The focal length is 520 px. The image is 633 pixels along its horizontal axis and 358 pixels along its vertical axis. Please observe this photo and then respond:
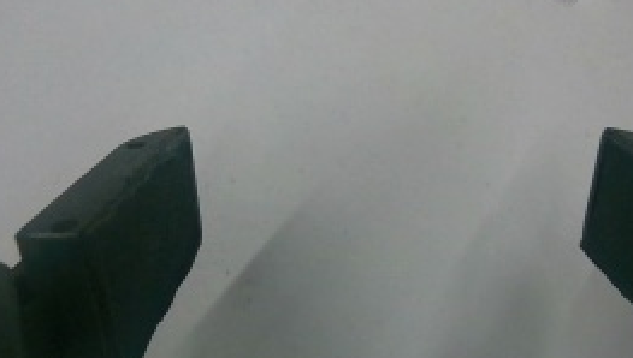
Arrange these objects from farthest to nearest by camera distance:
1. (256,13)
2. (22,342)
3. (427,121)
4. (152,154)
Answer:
(256,13)
(427,121)
(152,154)
(22,342)

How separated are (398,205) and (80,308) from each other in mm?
72

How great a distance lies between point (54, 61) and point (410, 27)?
0.099 m

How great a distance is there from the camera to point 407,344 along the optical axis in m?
0.105

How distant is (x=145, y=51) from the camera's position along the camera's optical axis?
14.8 centimetres

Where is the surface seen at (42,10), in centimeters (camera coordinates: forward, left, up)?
(15.8, 7.9, 4.9)

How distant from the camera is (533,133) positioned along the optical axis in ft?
0.422

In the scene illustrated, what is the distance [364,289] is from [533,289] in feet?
0.120

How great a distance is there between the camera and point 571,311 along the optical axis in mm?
106

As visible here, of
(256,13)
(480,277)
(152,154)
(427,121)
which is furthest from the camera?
(256,13)

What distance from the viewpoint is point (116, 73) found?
0.476ft

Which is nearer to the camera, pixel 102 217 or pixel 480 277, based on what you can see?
pixel 102 217

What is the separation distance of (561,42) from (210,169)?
0.336 feet

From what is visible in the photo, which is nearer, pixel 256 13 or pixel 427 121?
pixel 427 121

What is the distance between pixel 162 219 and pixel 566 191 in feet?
0.298

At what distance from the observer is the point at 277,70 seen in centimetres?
14.3

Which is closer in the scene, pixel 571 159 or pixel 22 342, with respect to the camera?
pixel 22 342

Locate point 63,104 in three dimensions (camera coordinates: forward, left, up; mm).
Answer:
(141, 65, 19)

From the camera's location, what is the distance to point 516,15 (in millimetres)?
148

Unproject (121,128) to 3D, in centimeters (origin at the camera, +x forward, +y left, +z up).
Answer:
(13.6, 4.9, 1.3)

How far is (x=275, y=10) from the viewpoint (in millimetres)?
154

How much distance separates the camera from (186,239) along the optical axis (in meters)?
0.096
